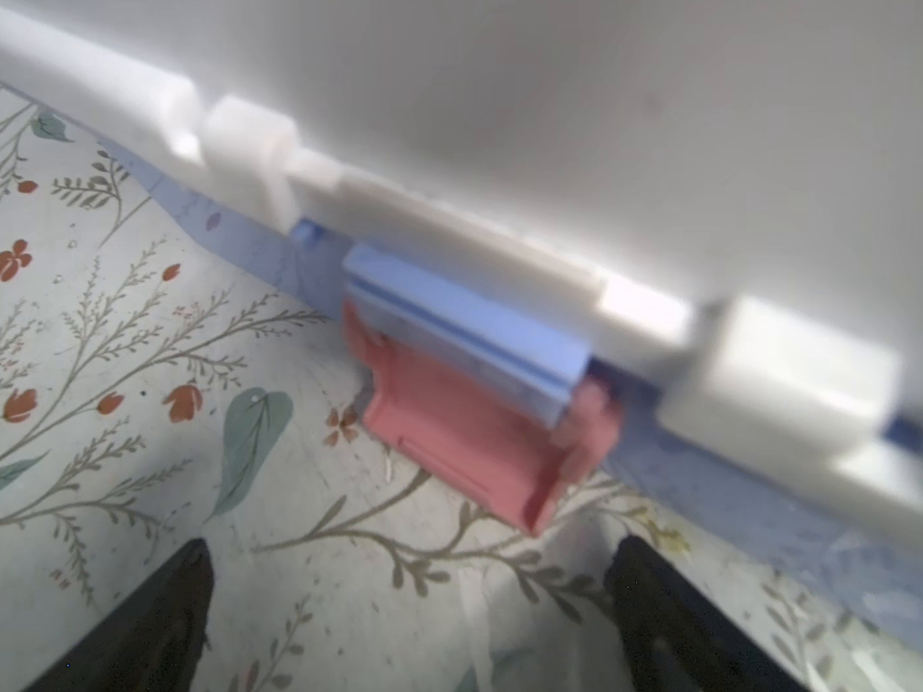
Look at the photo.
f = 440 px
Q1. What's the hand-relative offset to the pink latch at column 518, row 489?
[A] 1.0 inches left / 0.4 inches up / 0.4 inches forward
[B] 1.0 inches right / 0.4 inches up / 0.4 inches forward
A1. B

